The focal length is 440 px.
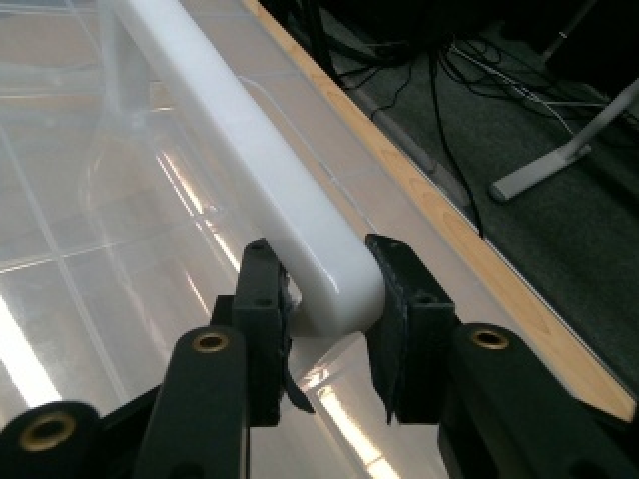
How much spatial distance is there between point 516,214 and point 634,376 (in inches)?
20.69

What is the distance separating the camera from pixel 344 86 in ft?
4.907

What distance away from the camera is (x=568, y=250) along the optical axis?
1366mm

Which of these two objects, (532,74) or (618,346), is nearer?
(618,346)

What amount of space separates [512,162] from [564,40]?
2.108 ft

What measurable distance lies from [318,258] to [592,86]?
6.768 ft

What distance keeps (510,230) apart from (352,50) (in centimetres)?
83.3

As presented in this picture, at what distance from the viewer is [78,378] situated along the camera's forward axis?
0.250m

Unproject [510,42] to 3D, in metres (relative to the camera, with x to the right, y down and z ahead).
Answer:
(0.790, -0.819, 1.857)

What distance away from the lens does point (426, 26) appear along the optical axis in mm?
1500

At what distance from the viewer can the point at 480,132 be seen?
1534mm

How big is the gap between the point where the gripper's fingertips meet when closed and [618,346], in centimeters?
141.4

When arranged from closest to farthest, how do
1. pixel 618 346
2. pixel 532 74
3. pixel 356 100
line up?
pixel 618 346, pixel 356 100, pixel 532 74

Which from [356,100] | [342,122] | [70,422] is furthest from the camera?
[356,100]

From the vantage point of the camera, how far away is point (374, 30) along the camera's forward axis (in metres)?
1.579

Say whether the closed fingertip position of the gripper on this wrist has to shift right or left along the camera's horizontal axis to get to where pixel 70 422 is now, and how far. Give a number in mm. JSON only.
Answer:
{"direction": "left", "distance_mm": 34}

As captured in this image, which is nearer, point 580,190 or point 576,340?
point 576,340

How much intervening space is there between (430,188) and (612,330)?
3.667 ft

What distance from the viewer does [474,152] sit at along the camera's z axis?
1.477 metres

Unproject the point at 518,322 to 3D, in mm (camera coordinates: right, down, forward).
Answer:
(171, 72, 387)

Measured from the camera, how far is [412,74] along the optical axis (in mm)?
1611

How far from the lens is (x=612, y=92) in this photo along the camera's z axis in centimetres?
171.9

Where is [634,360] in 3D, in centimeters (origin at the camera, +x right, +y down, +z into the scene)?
(84.4, 32.6, 122.5)

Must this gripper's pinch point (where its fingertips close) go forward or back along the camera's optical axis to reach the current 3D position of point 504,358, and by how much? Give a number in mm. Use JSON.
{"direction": "back", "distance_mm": 45}

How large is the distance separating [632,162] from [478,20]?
2.569 ft

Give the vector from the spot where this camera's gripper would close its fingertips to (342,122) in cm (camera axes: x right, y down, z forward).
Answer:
(2.2, -12.8, 34.2)

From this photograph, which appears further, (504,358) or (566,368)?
(566,368)
